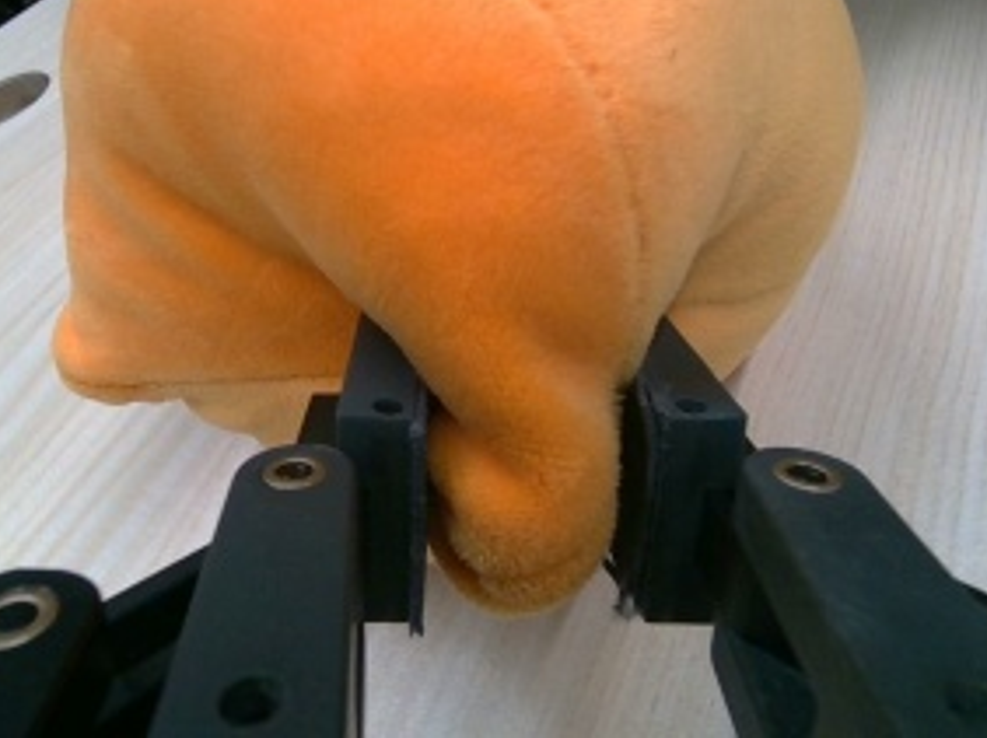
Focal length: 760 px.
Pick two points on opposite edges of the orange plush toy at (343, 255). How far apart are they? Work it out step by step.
Real size ≈ 10.2 cm
Edges: (71, 255), (810, 255)
Size in the image = 810 − 71 = 739 px
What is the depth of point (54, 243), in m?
0.251
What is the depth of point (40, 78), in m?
0.357
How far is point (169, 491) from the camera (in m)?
0.169
